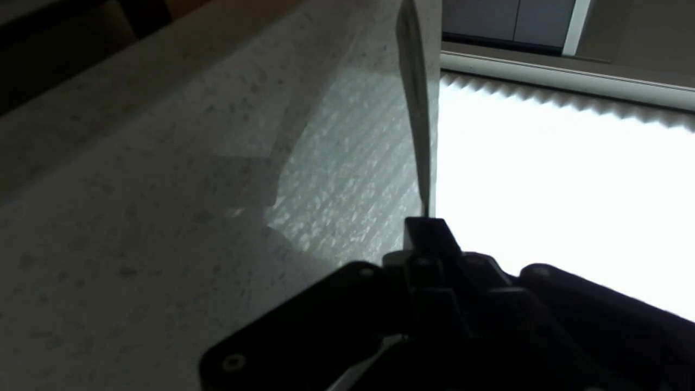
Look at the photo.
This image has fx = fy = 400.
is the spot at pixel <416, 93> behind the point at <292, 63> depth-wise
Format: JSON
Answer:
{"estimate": true}
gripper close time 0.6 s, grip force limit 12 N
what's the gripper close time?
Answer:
0.6 s
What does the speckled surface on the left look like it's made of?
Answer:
Stone or a stone-like composite
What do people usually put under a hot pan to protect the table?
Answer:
A trivet
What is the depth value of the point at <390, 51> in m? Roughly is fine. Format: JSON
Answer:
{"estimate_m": 0.18}
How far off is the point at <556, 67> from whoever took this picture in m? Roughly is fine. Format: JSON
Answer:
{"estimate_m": 1.11}
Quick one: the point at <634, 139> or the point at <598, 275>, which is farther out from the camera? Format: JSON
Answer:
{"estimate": "point at <634, 139>"}
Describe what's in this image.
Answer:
A dark gripper holds a thin, flat strip upright near the edge of a speckled pale surface, with a bright, washed-out white area on the right.
